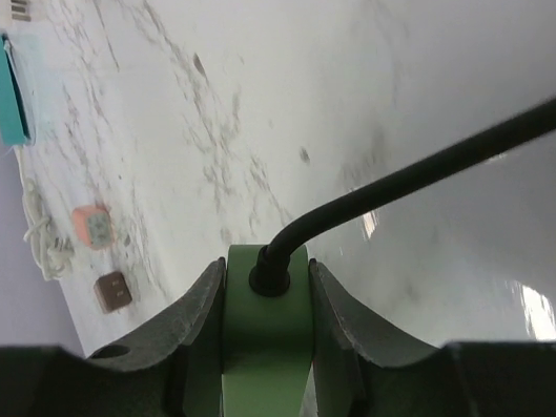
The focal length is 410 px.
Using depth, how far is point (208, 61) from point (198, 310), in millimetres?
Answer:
174 mm.
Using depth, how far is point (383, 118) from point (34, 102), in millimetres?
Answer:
563 mm.
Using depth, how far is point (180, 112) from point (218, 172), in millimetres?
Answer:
52 mm.
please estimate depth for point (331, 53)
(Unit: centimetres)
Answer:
16.8 cm.
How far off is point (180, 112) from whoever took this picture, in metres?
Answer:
0.272 m.
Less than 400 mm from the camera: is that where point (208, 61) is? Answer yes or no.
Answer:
Yes.
